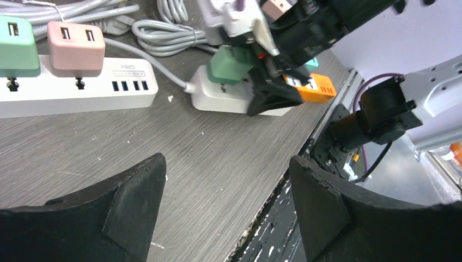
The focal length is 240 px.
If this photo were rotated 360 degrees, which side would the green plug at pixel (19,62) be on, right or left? left
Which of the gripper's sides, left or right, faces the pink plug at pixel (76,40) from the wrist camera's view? left
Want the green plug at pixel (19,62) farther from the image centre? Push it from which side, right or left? right
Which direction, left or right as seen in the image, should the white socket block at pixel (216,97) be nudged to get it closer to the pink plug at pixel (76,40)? left
